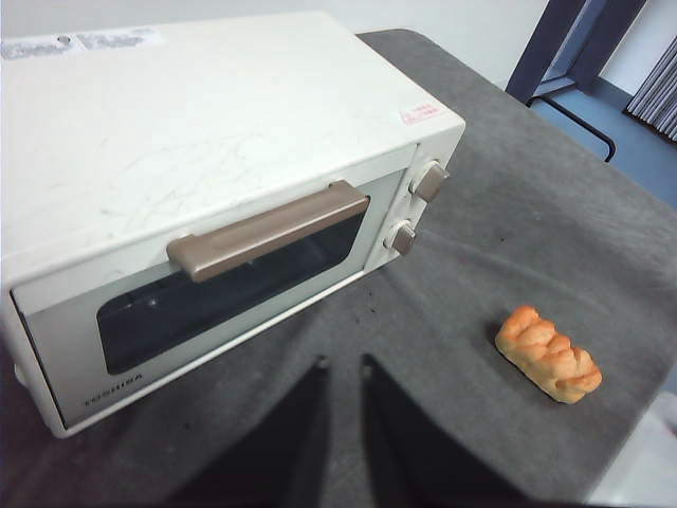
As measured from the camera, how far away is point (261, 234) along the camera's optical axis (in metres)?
0.284

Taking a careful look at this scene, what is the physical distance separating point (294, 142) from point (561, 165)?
66.0 centimetres

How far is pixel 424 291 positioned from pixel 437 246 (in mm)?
84

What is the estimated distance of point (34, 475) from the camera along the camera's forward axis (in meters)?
0.341

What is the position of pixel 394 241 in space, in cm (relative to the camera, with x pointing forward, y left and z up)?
(48.7, -4.8, 1.3)

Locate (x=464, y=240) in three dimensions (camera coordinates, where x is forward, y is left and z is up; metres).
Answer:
(0.638, -0.157, 0.018)

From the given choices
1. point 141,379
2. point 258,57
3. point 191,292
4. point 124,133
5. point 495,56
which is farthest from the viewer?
point 495,56

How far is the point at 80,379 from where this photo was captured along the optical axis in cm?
30.5

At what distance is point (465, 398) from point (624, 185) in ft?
1.947

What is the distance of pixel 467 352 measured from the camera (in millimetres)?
512

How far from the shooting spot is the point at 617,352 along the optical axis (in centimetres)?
57.0

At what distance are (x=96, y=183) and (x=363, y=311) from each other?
311mm

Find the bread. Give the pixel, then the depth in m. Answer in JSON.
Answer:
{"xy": [549, 352], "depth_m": 0.482}

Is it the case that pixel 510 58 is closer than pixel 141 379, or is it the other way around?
pixel 141 379

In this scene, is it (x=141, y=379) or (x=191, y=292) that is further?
(x=141, y=379)

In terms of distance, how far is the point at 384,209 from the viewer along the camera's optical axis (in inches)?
17.06

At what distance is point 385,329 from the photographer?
0.504 metres

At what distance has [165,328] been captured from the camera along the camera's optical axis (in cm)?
33.4
